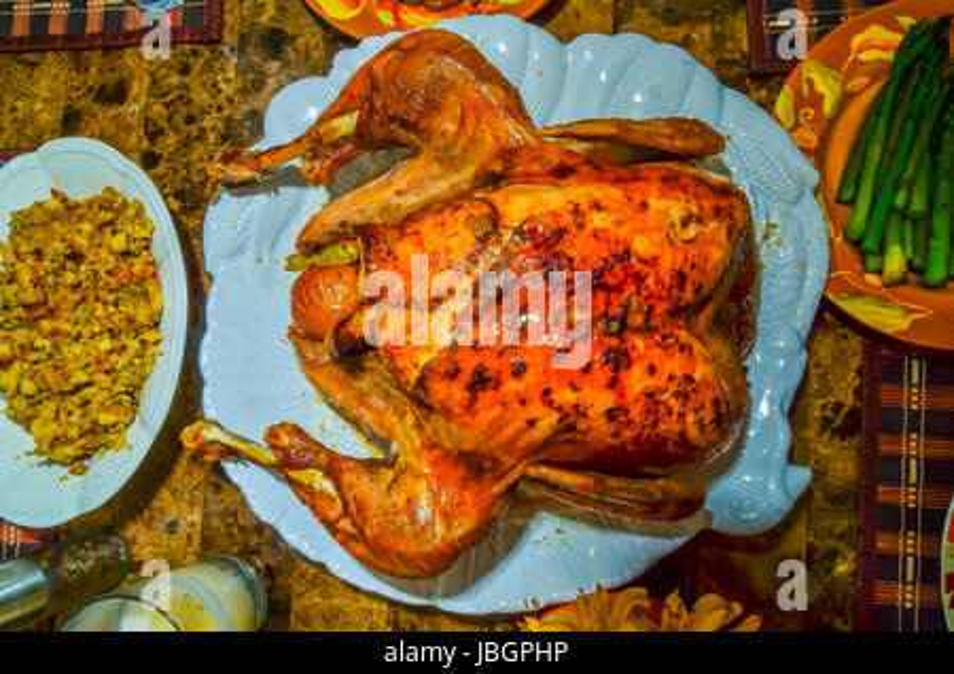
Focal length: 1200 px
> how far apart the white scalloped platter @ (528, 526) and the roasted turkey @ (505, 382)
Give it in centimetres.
15.7 centimetres
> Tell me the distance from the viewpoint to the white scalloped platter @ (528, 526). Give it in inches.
32.9 inches
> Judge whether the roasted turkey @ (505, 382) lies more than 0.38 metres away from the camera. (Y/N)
Y
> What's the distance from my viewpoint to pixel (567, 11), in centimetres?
90.6 centimetres
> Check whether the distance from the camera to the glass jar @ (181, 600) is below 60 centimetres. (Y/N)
N
